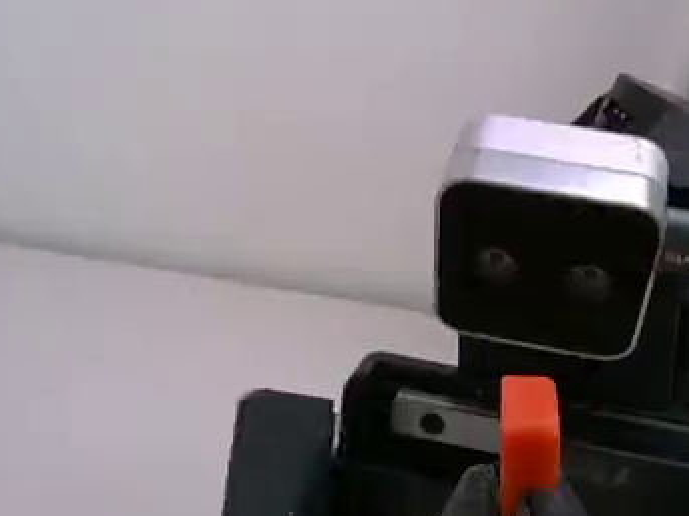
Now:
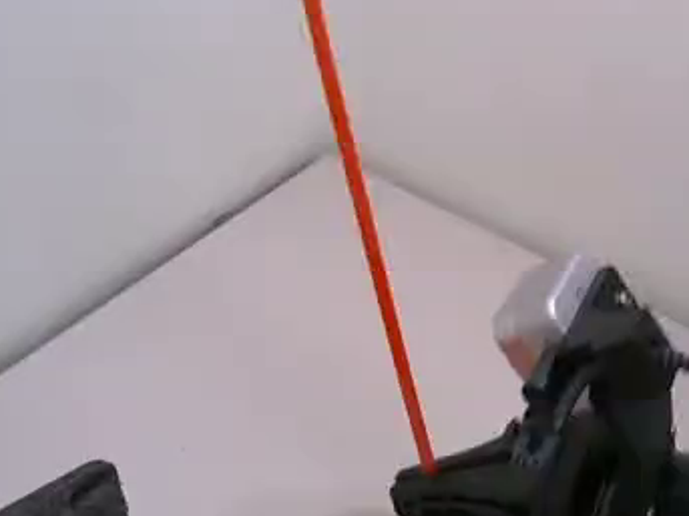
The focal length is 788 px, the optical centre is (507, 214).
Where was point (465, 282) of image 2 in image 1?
[151, 341]
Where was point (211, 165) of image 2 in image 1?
out of view
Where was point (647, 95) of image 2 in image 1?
[304, 85]
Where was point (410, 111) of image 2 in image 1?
[38, 163]
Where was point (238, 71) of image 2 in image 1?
out of view
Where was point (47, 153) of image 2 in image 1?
out of view
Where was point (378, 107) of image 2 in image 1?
out of view
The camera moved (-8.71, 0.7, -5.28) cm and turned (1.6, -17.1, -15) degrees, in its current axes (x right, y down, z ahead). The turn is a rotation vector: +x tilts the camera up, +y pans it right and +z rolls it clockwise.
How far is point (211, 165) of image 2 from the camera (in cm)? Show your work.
Match in image 1: out of view, so can't triangulate
Depth ≈ 75.4 cm
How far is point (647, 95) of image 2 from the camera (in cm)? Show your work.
Match in image 1: (304, 85)
Lens distortion: small
With the camera's turn undone = (304, 85) rotated by (-1.6, 17.1, 15) degrees = (577, 94)
Disparity in x = 577 - 647 = -70 px
Pixels from centre = 577 - 507 = 70 px
Depth = (focal length × move right - pixels from centre × move ahead) / disparity = (788 × (-8.71) - 70 × (-5.28)) / (-70) = (-6863.48 - (-369.6)) / (-70) = -6493.88 / (-70) = 92.8 cm
